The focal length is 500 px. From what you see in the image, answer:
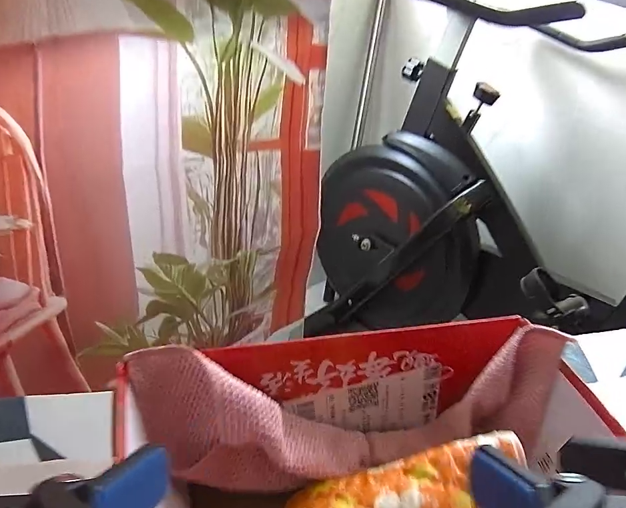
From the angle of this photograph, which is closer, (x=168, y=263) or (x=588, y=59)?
(x=168, y=263)

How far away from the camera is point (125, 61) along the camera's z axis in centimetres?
58.0

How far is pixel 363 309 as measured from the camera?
128.2 centimetres

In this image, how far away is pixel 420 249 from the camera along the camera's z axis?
1084 mm

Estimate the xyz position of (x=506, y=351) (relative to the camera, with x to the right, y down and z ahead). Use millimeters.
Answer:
(141, 67, 338)

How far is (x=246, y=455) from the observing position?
0.293 metres

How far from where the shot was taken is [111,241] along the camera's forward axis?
673 mm

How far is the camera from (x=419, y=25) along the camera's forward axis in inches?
48.71

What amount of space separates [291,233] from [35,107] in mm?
521

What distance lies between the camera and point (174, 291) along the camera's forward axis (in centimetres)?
77.8

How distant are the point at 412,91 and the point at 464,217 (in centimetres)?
47.1

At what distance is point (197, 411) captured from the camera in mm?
284

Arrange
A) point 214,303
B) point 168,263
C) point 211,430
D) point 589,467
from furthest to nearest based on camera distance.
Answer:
point 214,303 > point 168,263 > point 211,430 > point 589,467

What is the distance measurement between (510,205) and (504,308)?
22.9 cm

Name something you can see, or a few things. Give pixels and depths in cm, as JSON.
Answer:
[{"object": "exercise bike", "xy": [426, 229], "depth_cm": 105.5}, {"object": "red cardboard box", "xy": [365, 363], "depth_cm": 34.6}, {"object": "pink knitted cloth", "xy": [245, 415], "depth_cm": 28.1}]

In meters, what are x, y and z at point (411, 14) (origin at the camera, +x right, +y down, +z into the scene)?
(0.264, -0.671, 1.246)

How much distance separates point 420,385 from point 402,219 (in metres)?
0.785

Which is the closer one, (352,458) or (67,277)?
(352,458)
